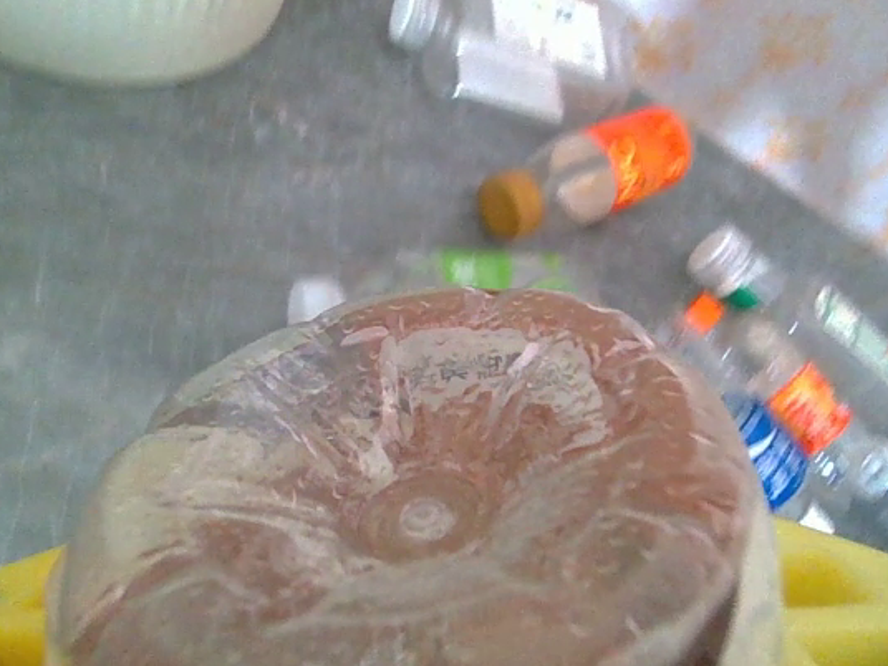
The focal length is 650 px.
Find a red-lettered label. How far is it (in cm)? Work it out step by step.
Location: (804, 406)
Edge pixels: (788, 384), (834, 438)
Size in the image = sqrt((834 - 788)^2 + (438 - 384)^2) = 71 px
Real size: about 4.1 cm
Distance from the camera = focal length * real size / size in the image = 650 * 4.1 / 71 = 37.5 cm
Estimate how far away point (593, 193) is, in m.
0.400
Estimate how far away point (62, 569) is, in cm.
6.5
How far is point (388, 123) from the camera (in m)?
0.408
